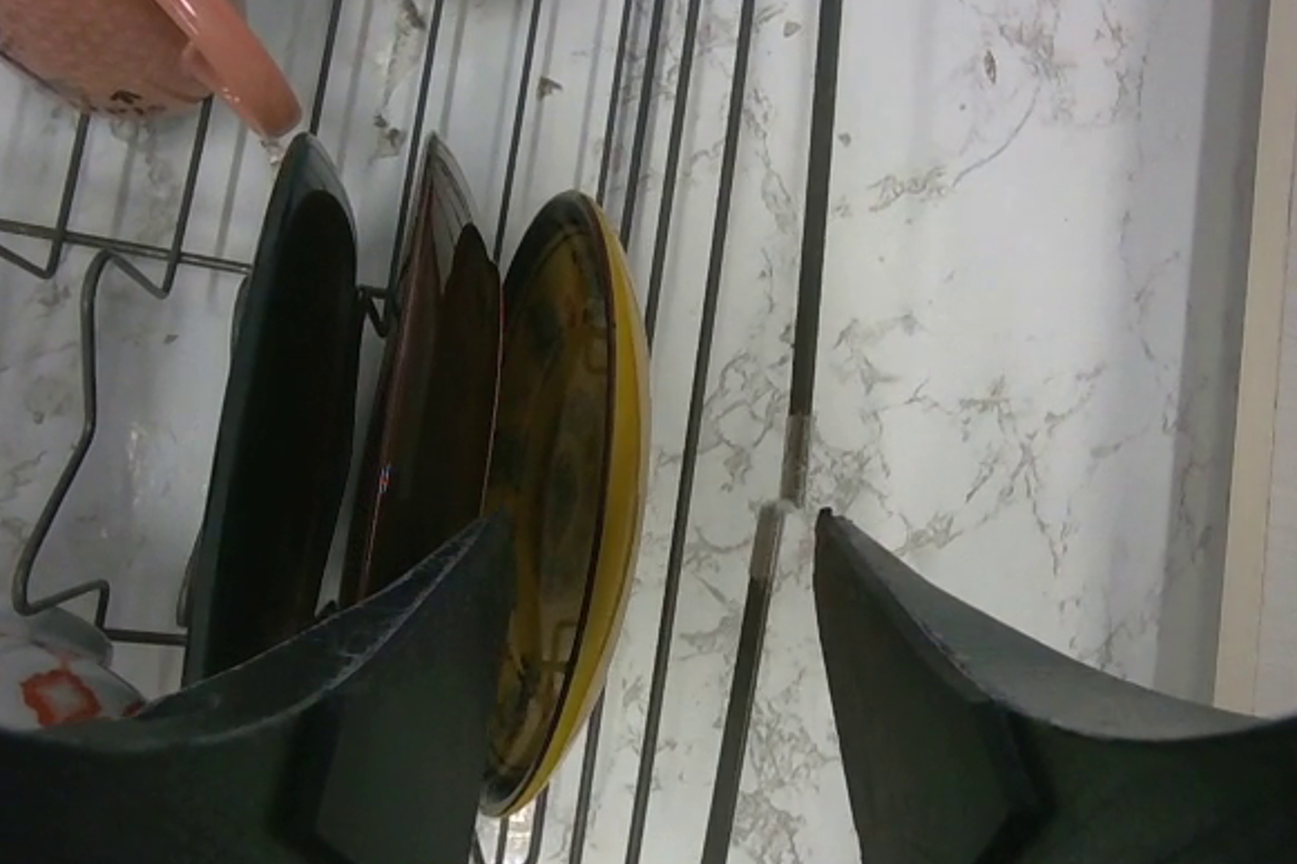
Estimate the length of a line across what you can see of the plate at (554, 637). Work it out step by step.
True span ≈ 12.2 cm
Edges: (543, 786), (590, 199)
Apparent span = sqrt((590 - 543)^2 + (786 - 199)^2) = 589 px
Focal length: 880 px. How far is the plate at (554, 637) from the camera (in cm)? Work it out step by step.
Distance from the camera = focal length * true span / apparent span = 880 * 12.2 / 589 = 18.2 cm
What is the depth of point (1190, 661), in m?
0.377
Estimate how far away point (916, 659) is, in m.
0.087
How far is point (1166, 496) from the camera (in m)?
0.379
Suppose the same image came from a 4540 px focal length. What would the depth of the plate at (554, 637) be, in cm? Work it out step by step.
Distance from the camera = focal length * true span / apparent span = 4540 * 12.2 / 589 = 94.0 cm
